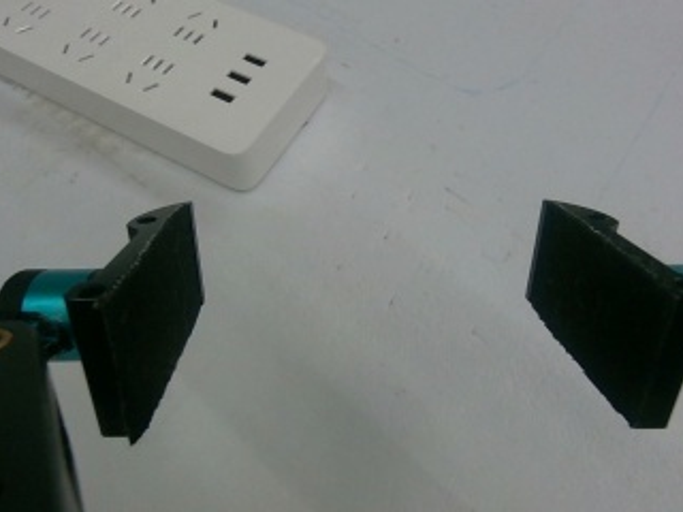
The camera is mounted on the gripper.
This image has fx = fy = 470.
how far between the surface at (x=319, y=37) and the surface at (x=639, y=58)
Use mm. Return JSON. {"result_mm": 195}
What's the z-distance of the surface at (x=639, y=58) from the camera in mm? Return JSON. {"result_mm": 285}
Looking at this photo, what's the depth of the surface at (x=141, y=400) in mm? Return JSON. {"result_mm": 82}
